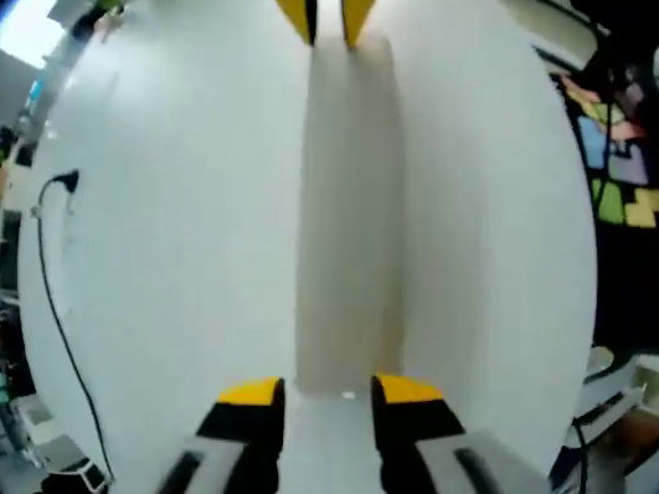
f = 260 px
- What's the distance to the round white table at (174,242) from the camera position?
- The round white table at (174,242) sits about 0.181m away.
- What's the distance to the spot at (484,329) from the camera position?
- The spot at (484,329) sits about 0.137m away.
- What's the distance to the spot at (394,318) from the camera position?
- The spot at (394,318) sits about 0.147m away.
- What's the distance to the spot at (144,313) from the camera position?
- The spot at (144,313) sits about 0.183m away.
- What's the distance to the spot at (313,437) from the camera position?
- The spot at (313,437) sits about 0.148m away.
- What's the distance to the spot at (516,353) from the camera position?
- The spot at (516,353) sits about 0.130m away.
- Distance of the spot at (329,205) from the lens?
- I'd estimate 0.156m.
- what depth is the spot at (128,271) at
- About 0.191m.
